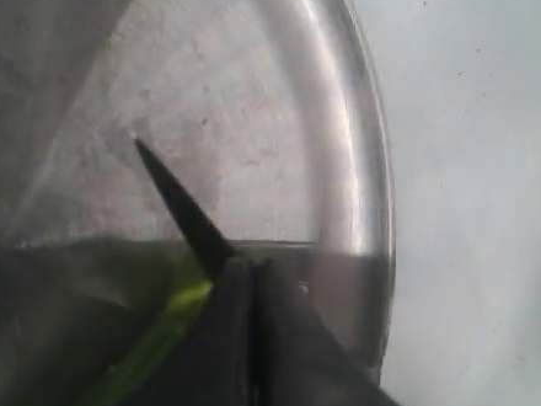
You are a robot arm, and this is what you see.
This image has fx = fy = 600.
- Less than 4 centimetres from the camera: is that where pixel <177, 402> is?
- No.
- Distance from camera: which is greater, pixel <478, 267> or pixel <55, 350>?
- Pixel <478, 267>.
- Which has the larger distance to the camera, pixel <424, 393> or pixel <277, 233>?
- Pixel <424, 393>.
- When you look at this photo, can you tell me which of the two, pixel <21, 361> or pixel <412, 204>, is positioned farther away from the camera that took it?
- Pixel <412, 204>.
